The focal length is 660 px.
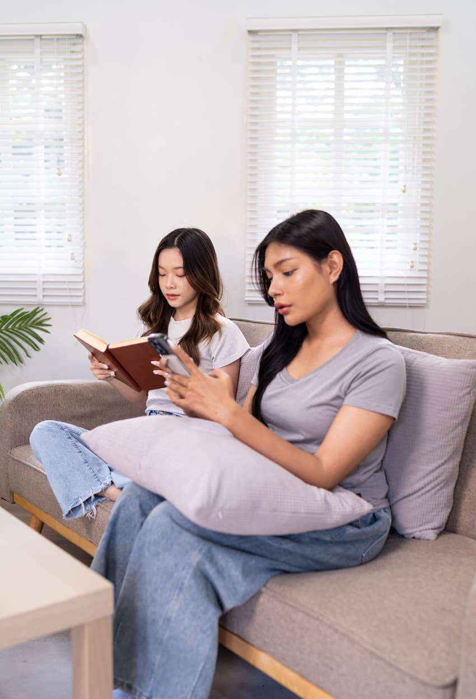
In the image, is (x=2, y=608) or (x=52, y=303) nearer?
(x=2, y=608)

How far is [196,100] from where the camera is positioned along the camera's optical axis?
2.87 meters

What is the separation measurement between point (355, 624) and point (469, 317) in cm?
199

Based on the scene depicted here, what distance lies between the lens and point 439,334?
1.75 m

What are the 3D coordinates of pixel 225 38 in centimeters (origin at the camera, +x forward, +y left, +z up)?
(282, 5, 133)

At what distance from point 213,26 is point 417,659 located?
2.63 m

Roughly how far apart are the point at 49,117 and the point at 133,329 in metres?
1.02

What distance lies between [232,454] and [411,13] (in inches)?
91.4

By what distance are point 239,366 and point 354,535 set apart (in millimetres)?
834

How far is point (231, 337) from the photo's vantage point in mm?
2057

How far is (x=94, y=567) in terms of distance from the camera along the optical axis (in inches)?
53.1

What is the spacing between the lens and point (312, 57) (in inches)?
110

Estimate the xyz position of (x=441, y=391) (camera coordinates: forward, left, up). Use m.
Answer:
(1.52, -0.47, -0.10)

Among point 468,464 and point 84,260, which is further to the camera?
point 84,260

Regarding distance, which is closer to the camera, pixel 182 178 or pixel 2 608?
pixel 2 608

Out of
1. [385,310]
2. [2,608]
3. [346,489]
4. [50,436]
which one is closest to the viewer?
[2,608]

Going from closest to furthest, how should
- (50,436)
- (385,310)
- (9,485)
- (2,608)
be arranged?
(2,608)
(50,436)
(9,485)
(385,310)

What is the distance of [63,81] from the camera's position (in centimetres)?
293

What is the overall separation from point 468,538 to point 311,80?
80.3 inches

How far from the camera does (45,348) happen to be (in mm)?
3064

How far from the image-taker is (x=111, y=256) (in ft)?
9.78

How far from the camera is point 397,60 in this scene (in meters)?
2.76

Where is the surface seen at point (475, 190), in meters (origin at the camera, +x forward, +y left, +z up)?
(2.76, -0.99, 0.67)
